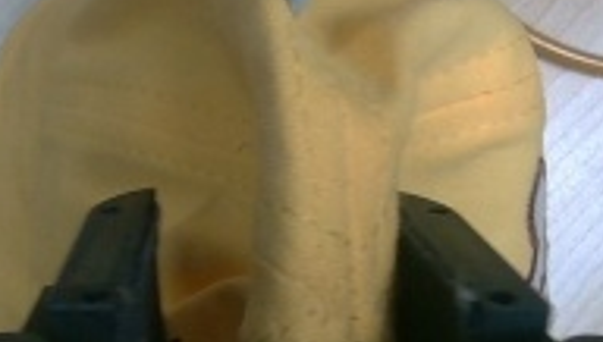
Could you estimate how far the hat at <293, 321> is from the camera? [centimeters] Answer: 8.1
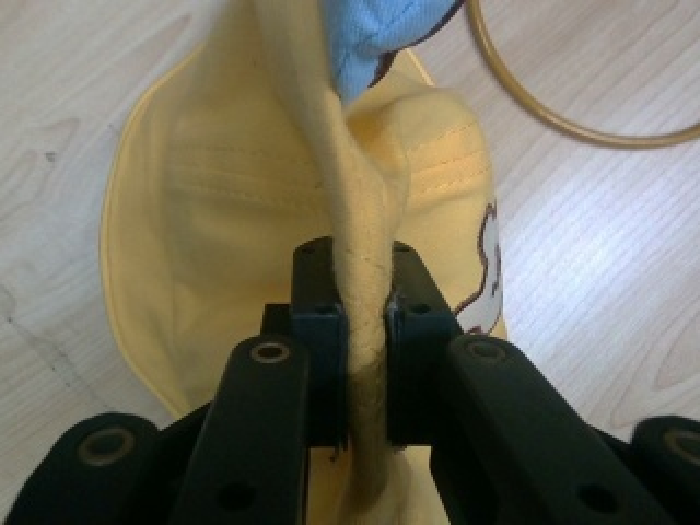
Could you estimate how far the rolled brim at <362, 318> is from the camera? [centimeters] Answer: 8.3
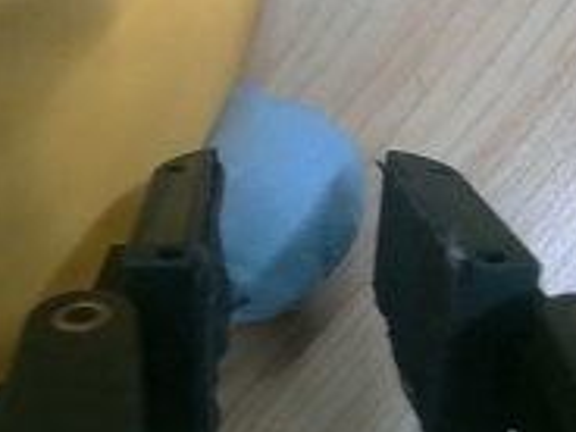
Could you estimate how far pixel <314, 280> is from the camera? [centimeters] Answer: 11.0
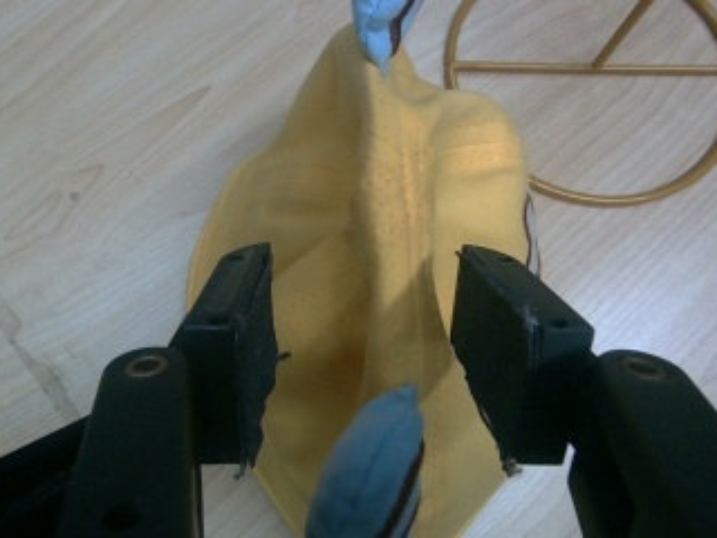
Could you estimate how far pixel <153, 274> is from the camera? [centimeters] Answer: 23.8
